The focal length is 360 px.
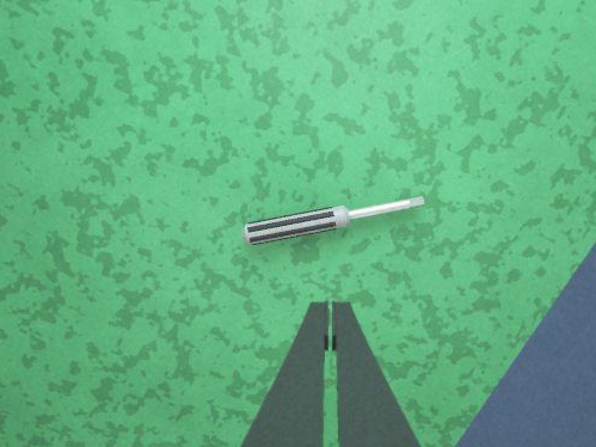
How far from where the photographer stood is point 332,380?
0.915 feet

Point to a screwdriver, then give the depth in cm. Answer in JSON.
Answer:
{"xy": [317, 221], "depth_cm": 23.3}

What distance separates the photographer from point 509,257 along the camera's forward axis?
0.250 m

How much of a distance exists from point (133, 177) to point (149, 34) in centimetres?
9.0

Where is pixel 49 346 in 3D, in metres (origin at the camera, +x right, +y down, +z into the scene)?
(-0.182, 0.090, 0.278)

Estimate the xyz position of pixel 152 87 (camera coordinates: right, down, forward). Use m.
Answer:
(-0.091, -0.086, 0.230)

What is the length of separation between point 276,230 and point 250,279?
48mm

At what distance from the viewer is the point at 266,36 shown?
8.67 inches

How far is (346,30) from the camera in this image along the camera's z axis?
21.8 centimetres

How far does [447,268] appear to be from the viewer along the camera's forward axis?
0.253 meters

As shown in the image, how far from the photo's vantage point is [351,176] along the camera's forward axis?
240 millimetres

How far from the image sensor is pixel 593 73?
0.218 metres

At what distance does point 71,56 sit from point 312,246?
0.193 meters

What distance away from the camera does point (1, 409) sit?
0.293m

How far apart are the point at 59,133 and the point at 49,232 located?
6.8cm
